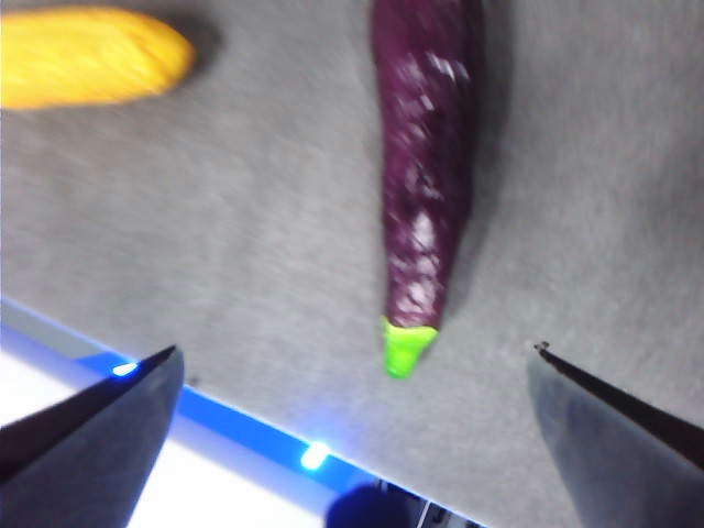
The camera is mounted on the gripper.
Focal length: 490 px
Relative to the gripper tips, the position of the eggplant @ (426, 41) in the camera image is higher.
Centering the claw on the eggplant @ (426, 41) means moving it 0.9 inches to the right and 3.2 inches up.
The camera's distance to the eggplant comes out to 7.0 inches.
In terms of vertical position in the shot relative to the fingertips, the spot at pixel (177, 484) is further down.
